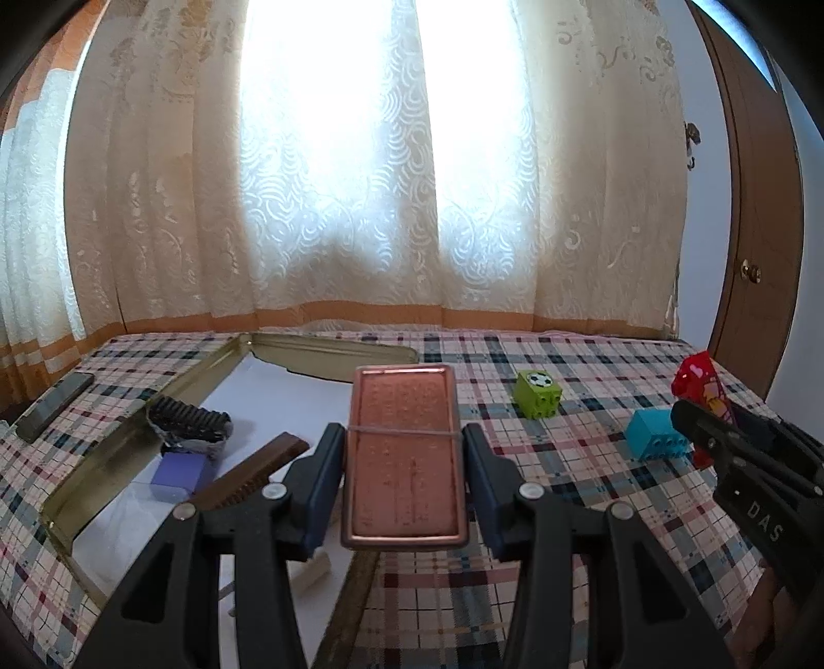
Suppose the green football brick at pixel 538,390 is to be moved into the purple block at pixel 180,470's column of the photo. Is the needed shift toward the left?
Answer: yes
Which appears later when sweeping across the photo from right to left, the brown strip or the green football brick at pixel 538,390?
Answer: the brown strip
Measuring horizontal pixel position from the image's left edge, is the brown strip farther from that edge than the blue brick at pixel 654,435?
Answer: no
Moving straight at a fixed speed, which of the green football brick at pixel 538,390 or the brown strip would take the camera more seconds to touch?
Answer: the green football brick
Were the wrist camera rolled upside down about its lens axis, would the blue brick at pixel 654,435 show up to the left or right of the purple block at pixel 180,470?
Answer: left
